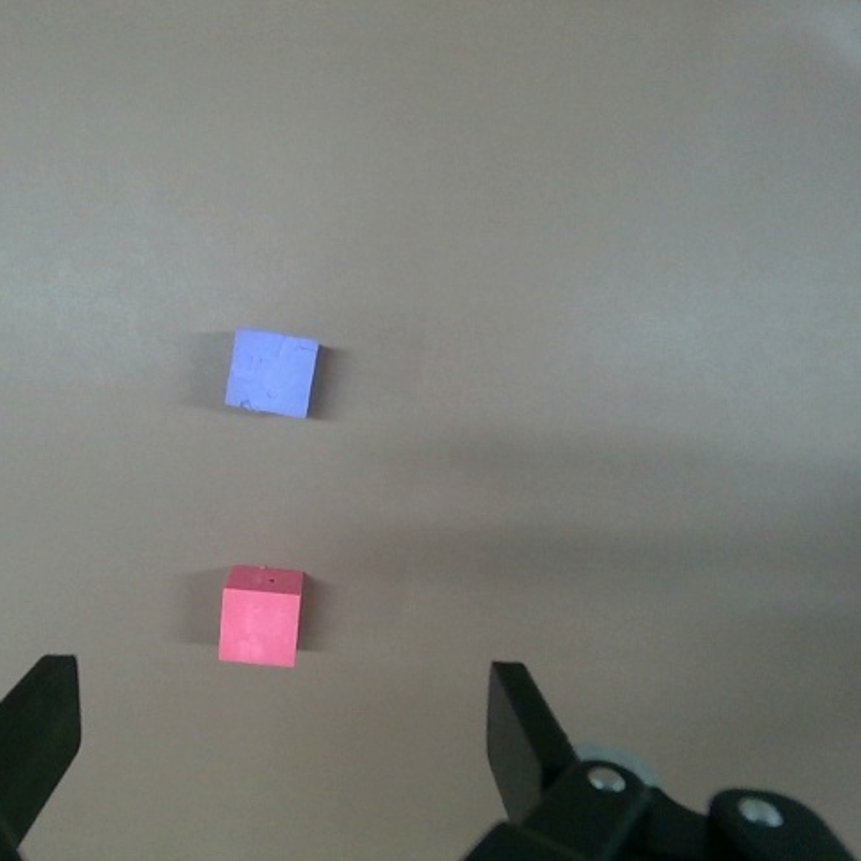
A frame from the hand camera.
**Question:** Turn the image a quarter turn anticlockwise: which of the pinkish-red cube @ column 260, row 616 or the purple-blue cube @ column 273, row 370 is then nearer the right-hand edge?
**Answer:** the pinkish-red cube

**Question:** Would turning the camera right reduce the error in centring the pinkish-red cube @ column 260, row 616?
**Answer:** no

